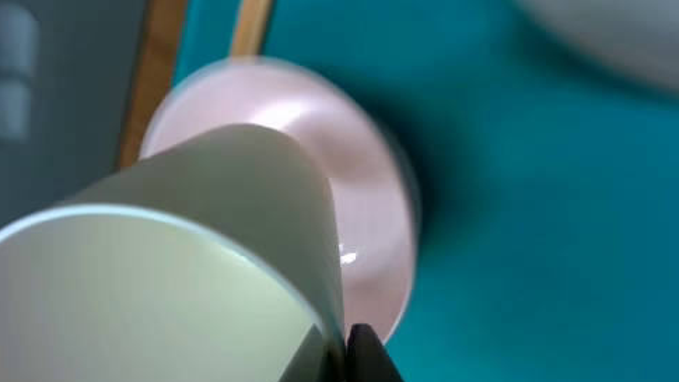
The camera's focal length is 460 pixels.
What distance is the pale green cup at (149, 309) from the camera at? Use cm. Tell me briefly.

About 12.7 centimetres.

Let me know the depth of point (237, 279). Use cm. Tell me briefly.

14.5 centimetres.

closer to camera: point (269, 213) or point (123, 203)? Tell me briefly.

Point (123, 203), I think.

